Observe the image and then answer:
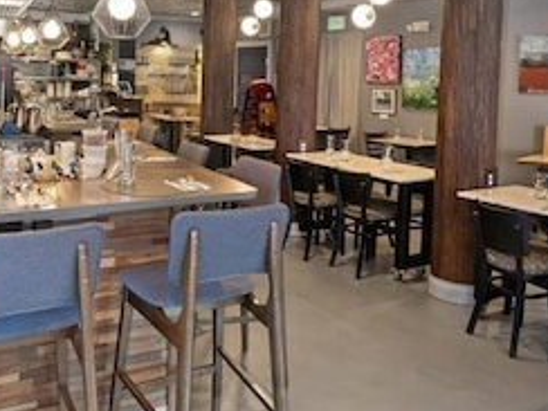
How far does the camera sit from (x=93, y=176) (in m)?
2.99

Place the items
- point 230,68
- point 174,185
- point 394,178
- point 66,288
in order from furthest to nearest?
point 230,68, point 394,178, point 174,185, point 66,288

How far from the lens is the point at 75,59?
1100 centimetres

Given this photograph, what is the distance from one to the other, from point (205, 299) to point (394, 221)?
327 cm

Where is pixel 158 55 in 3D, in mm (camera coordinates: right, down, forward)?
(-2164, -2816, 11645)

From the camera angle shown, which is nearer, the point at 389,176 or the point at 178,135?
the point at 389,176

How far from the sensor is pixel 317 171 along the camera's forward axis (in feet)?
19.8

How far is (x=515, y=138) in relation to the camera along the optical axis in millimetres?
7692

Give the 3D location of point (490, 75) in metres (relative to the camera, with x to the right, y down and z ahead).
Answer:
(1.54, -0.96, 4.70)

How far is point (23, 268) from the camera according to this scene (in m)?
1.91

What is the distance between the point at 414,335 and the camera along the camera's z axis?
14.1 ft

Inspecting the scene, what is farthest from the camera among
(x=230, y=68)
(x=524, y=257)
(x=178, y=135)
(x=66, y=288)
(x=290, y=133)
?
(x=178, y=135)

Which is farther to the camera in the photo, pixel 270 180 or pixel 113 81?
pixel 113 81

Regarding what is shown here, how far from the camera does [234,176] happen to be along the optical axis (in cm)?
361

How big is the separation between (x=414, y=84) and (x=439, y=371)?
540cm

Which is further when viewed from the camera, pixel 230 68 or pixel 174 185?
pixel 230 68

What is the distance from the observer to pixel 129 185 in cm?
279

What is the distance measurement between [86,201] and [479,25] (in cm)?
330

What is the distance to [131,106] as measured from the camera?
9868 millimetres

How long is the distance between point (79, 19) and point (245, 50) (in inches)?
139

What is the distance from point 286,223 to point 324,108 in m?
7.64

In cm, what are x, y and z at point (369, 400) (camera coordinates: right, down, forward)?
(45, 93, 345)

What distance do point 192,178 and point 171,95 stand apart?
9.10 meters
